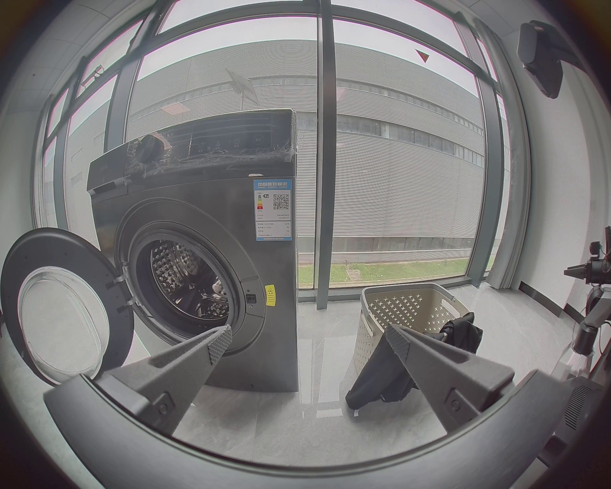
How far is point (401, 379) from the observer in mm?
363

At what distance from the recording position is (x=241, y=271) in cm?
33.0

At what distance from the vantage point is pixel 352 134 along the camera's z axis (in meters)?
0.828

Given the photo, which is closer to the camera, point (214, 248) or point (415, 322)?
point (214, 248)

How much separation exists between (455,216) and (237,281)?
1548 mm

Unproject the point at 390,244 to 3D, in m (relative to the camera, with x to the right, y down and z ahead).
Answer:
(0.589, 0.000, 1.062)

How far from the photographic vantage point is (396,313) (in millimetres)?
640

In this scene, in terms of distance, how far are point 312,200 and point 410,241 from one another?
2.496 ft

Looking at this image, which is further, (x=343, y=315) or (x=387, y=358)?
(x=343, y=315)

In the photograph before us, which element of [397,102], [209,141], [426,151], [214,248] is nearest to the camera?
[209,141]

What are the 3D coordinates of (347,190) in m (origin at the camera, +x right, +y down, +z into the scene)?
(0.249, -0.318, 0.937)

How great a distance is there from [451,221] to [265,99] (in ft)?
5.078

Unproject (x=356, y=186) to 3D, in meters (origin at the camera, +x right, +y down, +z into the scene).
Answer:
(0.304, -0.346, 0.930)

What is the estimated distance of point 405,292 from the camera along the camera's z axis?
2.012 feet

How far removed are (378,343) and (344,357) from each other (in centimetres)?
37.9

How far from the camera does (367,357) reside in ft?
1.595

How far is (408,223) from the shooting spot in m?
1.022

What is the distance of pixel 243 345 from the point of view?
395mm

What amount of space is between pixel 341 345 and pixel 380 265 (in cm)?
61.9

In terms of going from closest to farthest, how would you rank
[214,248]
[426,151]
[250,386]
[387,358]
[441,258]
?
[214,248]
[387,358]
[250,386]
[426,151]
[441,258]

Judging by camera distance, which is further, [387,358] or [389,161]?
[389,161]

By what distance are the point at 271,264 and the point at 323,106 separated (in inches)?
30.92

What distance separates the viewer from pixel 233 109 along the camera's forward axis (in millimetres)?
726
